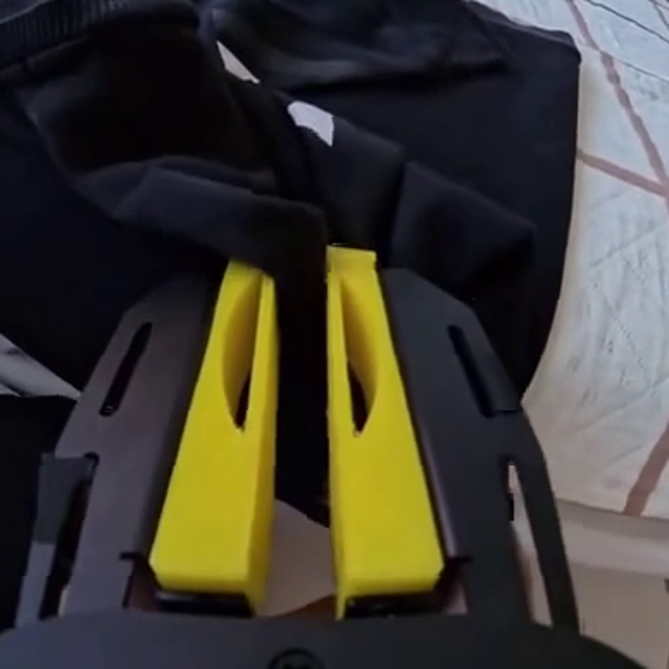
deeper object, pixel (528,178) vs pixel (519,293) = Pixel (528,178).
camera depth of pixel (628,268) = 20.7 cm.
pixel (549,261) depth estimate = 19.4 cm.
